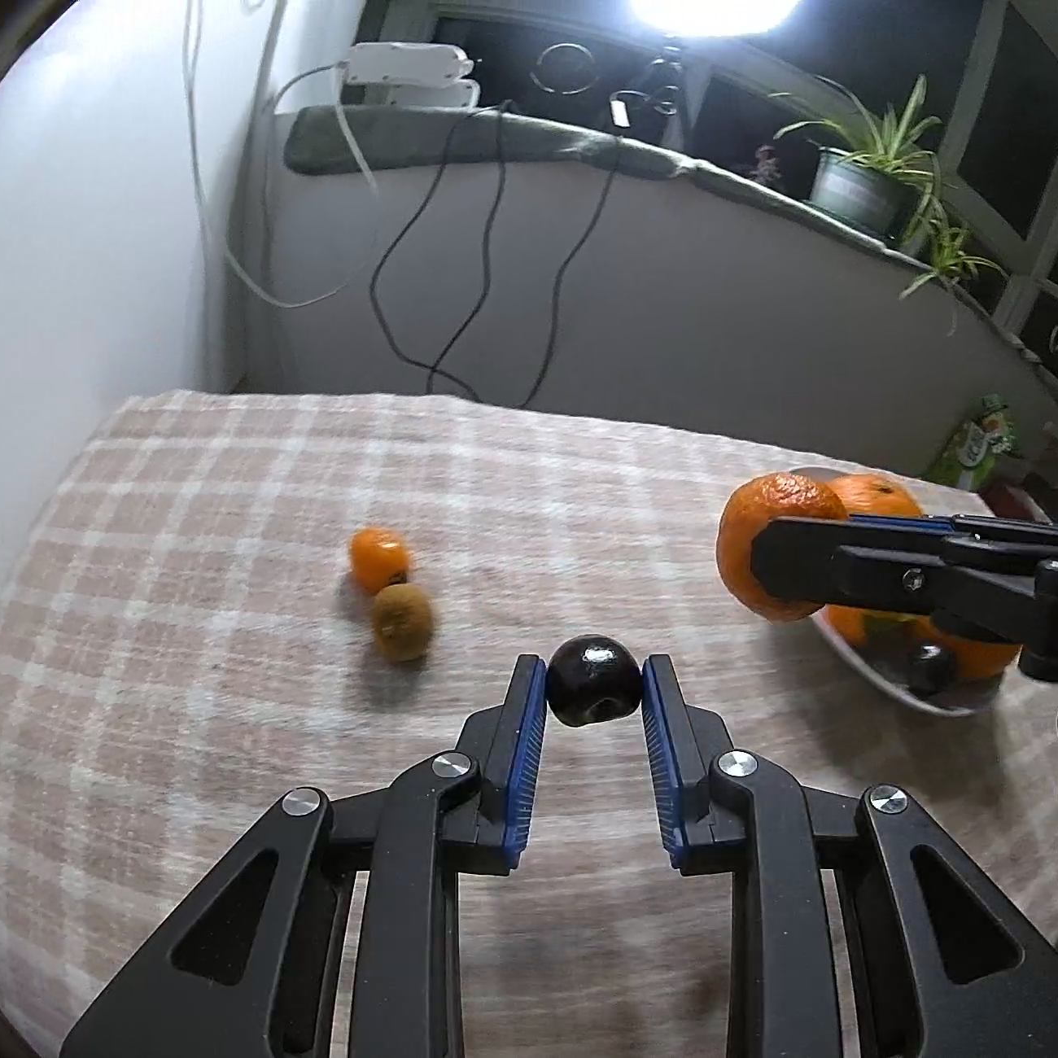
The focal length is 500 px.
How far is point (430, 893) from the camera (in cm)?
5.1
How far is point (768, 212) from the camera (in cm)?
47.7
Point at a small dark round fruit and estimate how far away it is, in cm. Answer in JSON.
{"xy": [592, 681], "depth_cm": 11.3}
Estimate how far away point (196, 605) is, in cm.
15.6
